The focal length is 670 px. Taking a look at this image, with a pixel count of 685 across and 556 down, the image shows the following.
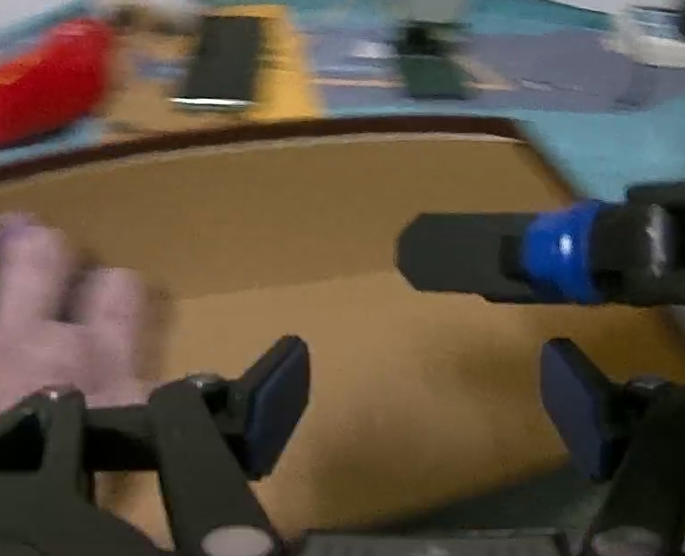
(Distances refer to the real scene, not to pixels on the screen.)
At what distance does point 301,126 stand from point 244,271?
0.096 meters

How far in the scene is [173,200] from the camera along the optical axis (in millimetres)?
354

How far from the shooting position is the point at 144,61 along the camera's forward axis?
1.888 ft

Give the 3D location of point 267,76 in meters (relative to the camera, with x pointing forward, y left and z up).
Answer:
(0.570, 0.070, 0.177)

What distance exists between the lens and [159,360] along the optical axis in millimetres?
366

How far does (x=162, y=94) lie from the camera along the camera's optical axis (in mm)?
538

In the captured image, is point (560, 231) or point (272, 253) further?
point (272, 253)

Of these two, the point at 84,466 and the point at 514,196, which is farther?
the point at 514,196

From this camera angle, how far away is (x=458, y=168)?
387 millimetres

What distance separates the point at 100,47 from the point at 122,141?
0.849 feet

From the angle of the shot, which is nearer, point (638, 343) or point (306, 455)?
point (638, 343)

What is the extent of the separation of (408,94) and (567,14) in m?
0.284

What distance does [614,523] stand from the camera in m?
0.063

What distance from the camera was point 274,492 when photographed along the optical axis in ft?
1.040

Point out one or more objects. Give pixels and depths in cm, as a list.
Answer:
- open cardboard box [326,177]: 37.5 cm

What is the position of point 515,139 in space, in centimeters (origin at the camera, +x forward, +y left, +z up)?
(37.1, -10.0, 8.0)

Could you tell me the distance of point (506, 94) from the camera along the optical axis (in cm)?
60.4

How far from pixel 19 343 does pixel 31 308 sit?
0.021 metres
